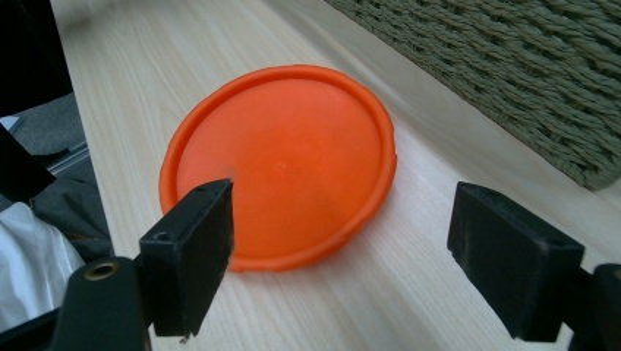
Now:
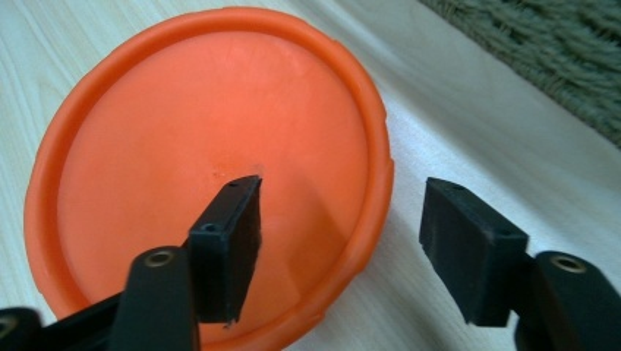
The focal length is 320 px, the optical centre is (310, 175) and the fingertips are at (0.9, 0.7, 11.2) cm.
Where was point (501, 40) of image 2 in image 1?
[470, 91]
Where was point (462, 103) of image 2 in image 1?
[445, 129]
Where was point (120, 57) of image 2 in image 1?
[219, 94]
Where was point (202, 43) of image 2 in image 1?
[276, 86]
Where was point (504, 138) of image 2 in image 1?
[472, 151]
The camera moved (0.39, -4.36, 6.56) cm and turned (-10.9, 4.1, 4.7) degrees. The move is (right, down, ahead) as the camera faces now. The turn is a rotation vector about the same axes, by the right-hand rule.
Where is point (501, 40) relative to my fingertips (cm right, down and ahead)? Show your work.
Match in image 1: (470, 91)
Lens distortion: small
Without the rotation = (470, 91) rotated by (10.9, -4.1, -4.7) degrees = (443, 13)
Shift in x = 443 − 501 = -58 px
Pixels from centre = 443 − 310 = 133 px
Depth = (focal length × move right − pixels from centre × move ahead) / shift = (320 × 0.39 − 133 × 6.56) / (-58) = (124.8 − 872.48) / (-58) = -747.68 / (-58) = 12.9 cm
Right of the camera = (x − centre x) × depth / focal length = (501 − 310) × 12.9 / 320 = 7.7 cm
Down from the camera = (y − centre y) × depth / focal length = (40 − 175) × 12.9 / 320 = -5.4 cm
From the fingertips = (right, down, depth) − fingertips = (7.7, -5.4, 12.9) − (0.9, 0.7, 11.2) = (6.8, -6.1, 1.7) cm
Would closing now pinch that exact spot? no
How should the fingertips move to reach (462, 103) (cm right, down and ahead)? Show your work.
Match in image 1: (445, 129)
Lens distortion: small
Without the rotation = (445, 129) rotated by (10.9, -4.1, -4.7) degrees = (418, 56)
Shift in y = 56 − 103 = -47 px
Pixels from centre = 56 − 175 = -119 px
Depth = (focal length × move down − pixels from centre × move ahead) / shift = (320 × (-4.36) − (-119) × 6.56) / (-47) = (-1395.2 − (-780.64)) / (-47) = -614.56 / (-47) = 13.1 cm
Right of the camera = (x − centre x) × depth / focal length = (462 − 310) × 13.1 / 320 = 6.2 cm
Down from the camera = (y − centre y) × depth / focal length = (103 − 175) × 13.1 / 320 = -2.9 cm
From the fingertips = (right, down, depth) − fingertips = (6.2, -2.9, 13.1) − (0.9, 0.7, 11.2) = (5.3, -3.6, 1.9) cm
Would closing now pinch that exact spot? no
